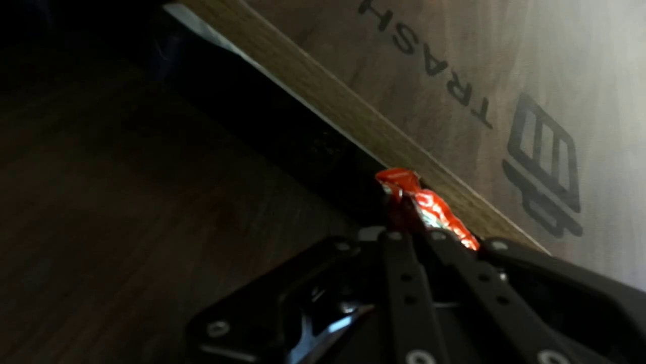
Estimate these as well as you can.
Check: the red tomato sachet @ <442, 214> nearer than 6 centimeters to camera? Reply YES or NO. NO
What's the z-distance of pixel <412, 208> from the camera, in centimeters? It's about 13.9 centimeters away.
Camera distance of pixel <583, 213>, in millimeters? Around 192 millimeters.
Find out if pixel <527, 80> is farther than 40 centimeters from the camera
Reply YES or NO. NO
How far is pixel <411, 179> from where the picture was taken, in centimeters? Roughly 14.8 centimeters from the viewpoint.
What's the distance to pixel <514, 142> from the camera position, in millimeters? Pixel <514, 142> sits about 183 millimeters away.
